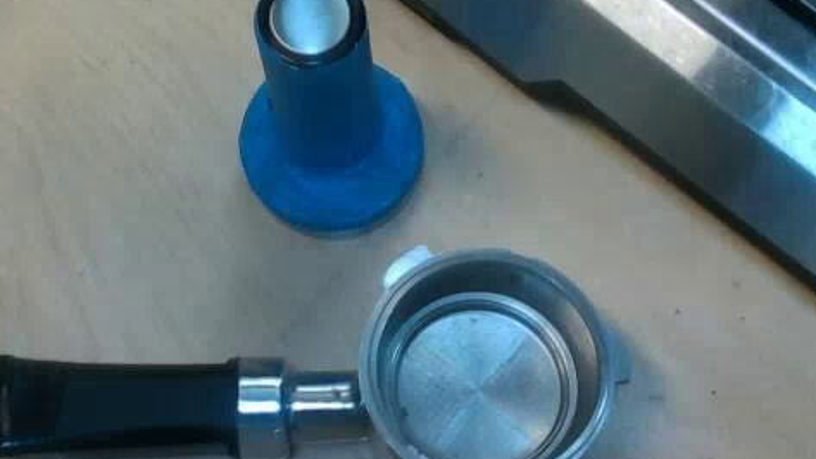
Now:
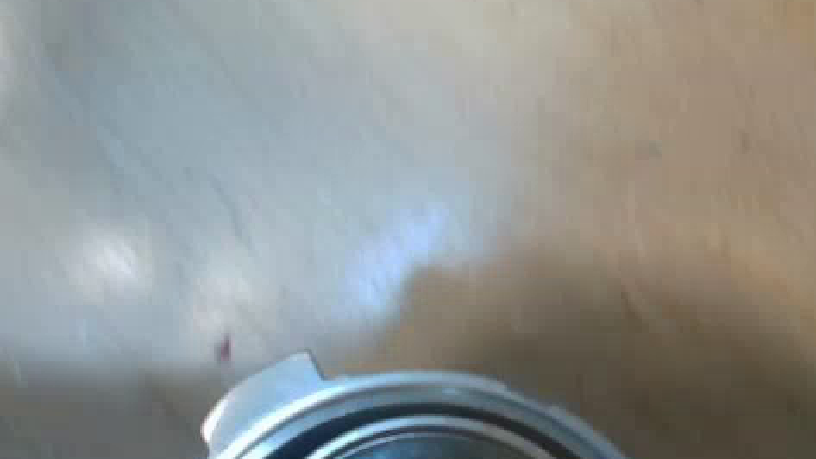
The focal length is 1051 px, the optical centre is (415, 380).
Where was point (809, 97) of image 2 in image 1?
[750, 368]
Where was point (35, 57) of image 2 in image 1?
[268, 337]
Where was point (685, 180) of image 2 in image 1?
[682, 415]
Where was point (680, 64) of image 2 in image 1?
[672, 348]
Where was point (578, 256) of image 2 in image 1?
out of view
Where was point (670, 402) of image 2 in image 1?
out of view
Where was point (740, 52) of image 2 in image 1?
[707, 342]
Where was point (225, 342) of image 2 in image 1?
out of view
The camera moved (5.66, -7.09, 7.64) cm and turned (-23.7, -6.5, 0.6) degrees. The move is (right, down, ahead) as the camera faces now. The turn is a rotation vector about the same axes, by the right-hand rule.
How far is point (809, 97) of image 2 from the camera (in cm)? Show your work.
In image 1: (750, 368)
Lens distortion: small
Without the rotation = (750, 368) rotated by (23.7, 6.5, -0.6) degrees = (928, -113)
Disparity in y = -113 - 97 = -210 px
Pixels from centre = -113 - 380 = -493 px
Depth = (focal length * move down - pixels from centre * move ahead) / disparity = (1051 * (-7.09) - (-493) * 7.64) / (-210) = (-7451.59 - (-3766.52)) / (-210) = -3685.07 / (-210) = 17.5 cm
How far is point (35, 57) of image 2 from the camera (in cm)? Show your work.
In image 1: (268, 337)
Lens distortion: small
Without the rotation = (268, 337) rotated by (23.7, 6.5, -0.6) degrees = (377, -130)
Disparity in x = 377 - 35 = 342 px
Pixels from centre = 377 - 415 = -38 px
Depth = (focal length * move right - pixels from centre * move ahead) / disparity = (1051 * 5.66 - (-38) * 7.64) / 342 = (5948.66 - (-290.32)) / 342 = 6238.98 / 342 = 18.2 cm
